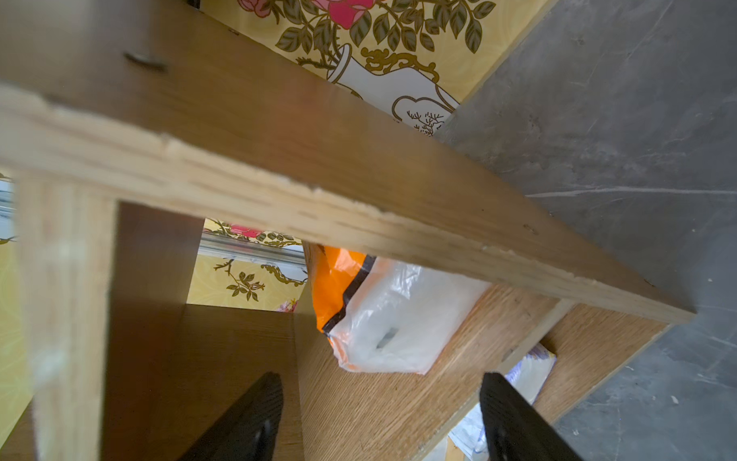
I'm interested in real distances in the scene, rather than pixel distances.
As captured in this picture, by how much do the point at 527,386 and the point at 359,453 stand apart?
0.147 m

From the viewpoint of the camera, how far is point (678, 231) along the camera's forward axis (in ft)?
0.670

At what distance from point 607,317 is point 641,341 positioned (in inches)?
0.94

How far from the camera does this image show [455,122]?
0.442 meters

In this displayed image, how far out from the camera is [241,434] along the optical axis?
0.238 feet

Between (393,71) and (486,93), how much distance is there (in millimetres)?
143

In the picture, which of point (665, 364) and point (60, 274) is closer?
point (60, 274)

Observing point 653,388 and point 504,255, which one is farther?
point 653,388

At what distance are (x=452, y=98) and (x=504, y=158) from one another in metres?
0.143

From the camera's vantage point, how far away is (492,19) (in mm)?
359

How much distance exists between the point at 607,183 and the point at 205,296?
0.795m

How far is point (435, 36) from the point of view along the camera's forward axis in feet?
1.213

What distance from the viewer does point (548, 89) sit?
0.323m

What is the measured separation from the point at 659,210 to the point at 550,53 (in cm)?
22.3

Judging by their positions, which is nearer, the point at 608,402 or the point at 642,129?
the point at 608,402

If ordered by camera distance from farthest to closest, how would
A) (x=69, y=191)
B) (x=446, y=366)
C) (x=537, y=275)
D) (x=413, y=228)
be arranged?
(x=446, y=366)
(x=537, y=275)
(x=413, y=228)
(x=69, y=191)

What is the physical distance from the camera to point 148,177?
4.4 cm

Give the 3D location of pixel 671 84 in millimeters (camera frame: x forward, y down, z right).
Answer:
(227, -119, 263)

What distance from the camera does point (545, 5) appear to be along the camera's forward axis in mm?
343

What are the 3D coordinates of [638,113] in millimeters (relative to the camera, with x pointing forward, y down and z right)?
(242, -101, 249)

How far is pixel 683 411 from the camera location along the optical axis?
7.18 inches

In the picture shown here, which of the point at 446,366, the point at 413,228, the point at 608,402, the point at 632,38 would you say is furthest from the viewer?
the point at 632,38

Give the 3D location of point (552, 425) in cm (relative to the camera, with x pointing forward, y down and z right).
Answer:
(24.4, 16.7, 16.9)
